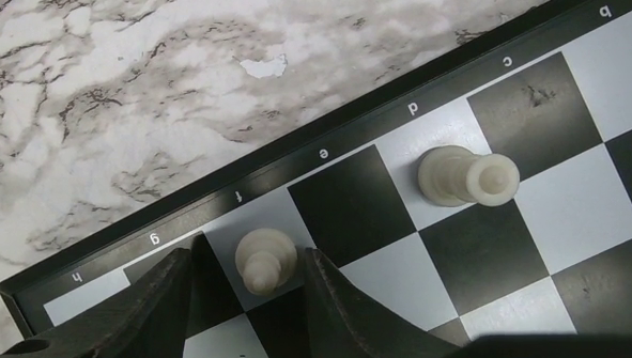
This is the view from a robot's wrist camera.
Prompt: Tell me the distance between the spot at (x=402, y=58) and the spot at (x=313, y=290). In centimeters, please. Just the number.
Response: 9.1

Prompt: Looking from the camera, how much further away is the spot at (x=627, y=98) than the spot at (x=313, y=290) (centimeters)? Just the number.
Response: 3.4

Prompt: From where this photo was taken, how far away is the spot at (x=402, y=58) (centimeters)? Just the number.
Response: 16.8

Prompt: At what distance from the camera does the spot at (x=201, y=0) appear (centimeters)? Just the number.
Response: 16.6

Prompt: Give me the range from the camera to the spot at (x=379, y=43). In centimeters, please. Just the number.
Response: 16.8

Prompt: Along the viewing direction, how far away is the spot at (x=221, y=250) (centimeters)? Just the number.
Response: 15.3

